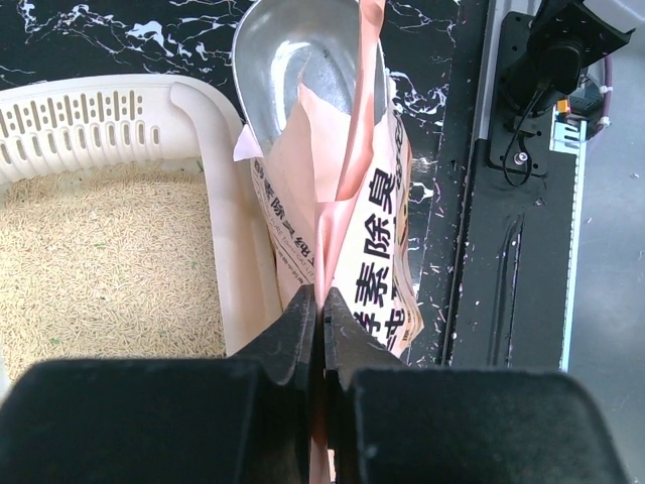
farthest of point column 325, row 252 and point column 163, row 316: Point column 163, row 316.
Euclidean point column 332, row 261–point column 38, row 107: 32.6 cm.
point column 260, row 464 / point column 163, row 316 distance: 35.8 cm.
